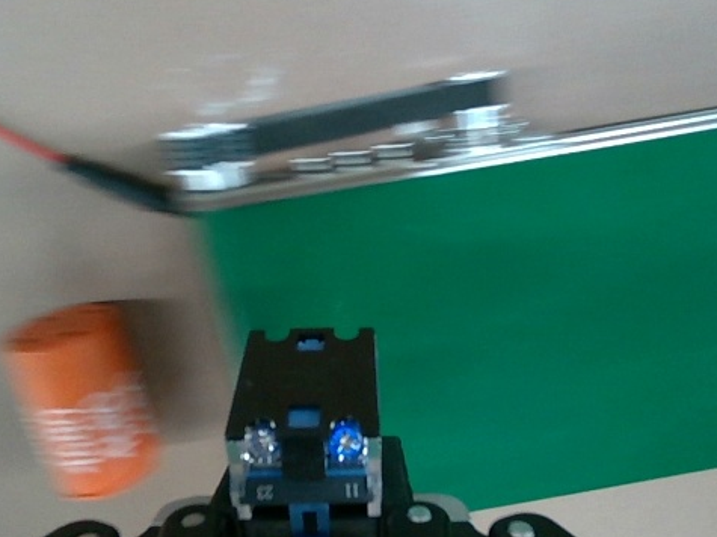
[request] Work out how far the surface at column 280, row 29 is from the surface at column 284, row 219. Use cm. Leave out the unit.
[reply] 9.2
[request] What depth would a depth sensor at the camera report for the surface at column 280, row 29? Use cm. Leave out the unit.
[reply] 24.1
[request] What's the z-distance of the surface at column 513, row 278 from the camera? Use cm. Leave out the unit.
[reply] 21.6
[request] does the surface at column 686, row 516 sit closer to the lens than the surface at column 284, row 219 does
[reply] No
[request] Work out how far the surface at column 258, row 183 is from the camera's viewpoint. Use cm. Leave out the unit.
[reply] 20.2
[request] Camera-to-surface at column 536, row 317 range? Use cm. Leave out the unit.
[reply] 22.2
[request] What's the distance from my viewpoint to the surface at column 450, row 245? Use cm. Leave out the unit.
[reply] 21.0
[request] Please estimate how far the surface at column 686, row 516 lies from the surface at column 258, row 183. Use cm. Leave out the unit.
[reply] 33.4
